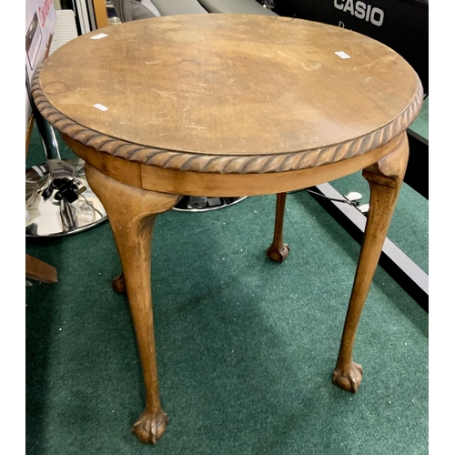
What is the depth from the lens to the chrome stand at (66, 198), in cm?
146.4
